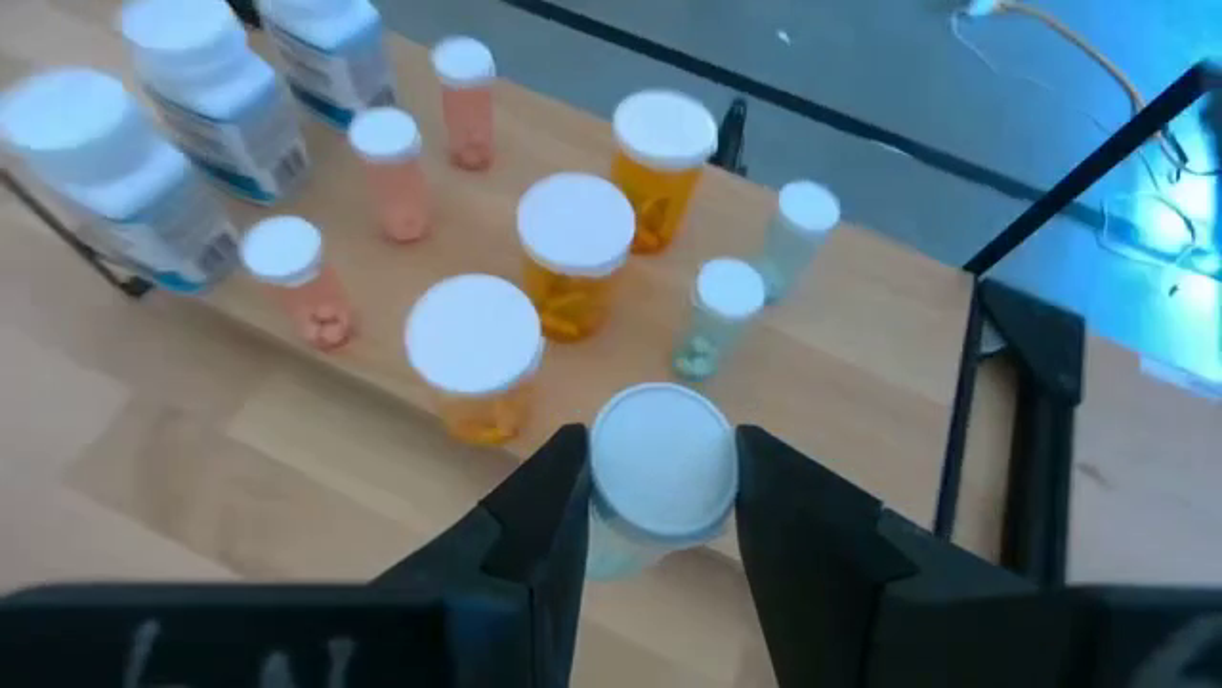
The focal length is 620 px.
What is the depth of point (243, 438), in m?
0.296
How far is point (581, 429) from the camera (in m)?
0.101
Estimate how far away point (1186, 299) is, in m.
1.410
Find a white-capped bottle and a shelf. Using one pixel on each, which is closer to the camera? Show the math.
White-capped bottle: pixel (663, 459), depth ≈ 9.9 cm
Shelf: pixel (411, 283), depth ≈ 29.3 cm
Comparison: 9.9 < 29.3
Closer to the camera: white-capped bottle
